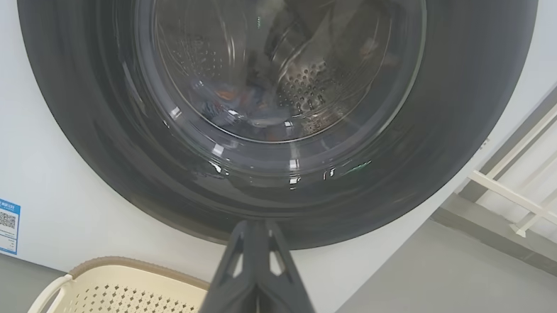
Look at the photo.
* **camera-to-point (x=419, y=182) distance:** 0.407 metres
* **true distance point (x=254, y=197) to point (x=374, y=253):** 0.222 metres
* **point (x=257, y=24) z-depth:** 0.379 metres
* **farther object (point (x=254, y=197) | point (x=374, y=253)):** Point (x=374, y=253)
